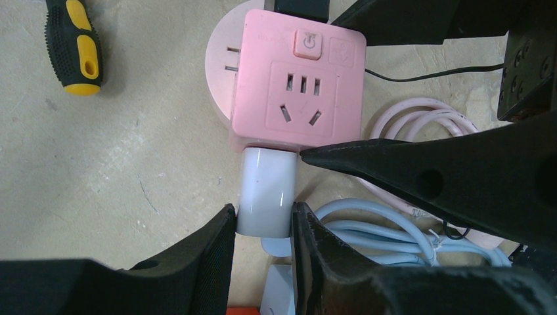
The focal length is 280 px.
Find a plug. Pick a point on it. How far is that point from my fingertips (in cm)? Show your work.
Where the fingertips would meet: at (267, 206), depth ≈ 14.8 cm
Plug: at (296, 104), depth ≈ 12.5 cm
Ahead = object depth - fingertip depth = 12.5 - 14.8 = -2.3 cm
Right of the fingertips ≈ 1.4 cm
Down from the fingertips ≈ -4.9 cm
Straight-line distance = sqrt(ahead^2 + right^2 + down^2) = sqrt((-2.3)^2 + 1.4^2 + (-4.9)^2) = 5.6 cm
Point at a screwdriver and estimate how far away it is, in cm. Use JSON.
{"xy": [70, 34], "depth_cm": 18.0}
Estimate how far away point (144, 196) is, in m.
0.221
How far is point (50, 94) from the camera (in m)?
0.209
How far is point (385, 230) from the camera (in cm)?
22.0
